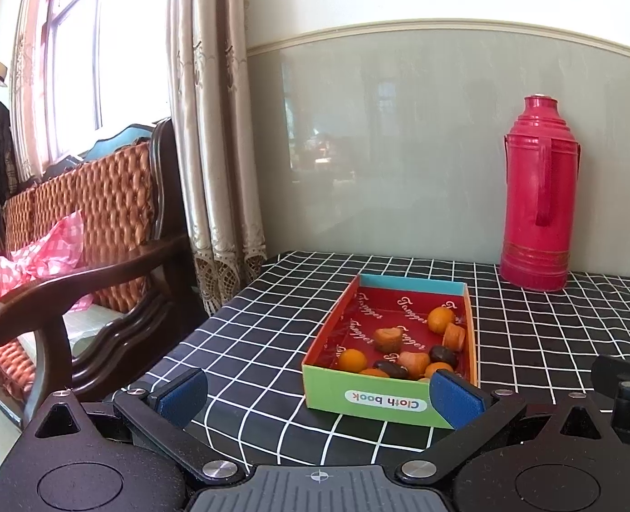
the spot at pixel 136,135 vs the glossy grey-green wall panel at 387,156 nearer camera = glossy grey-green wall panel at 387,156
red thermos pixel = 540,194
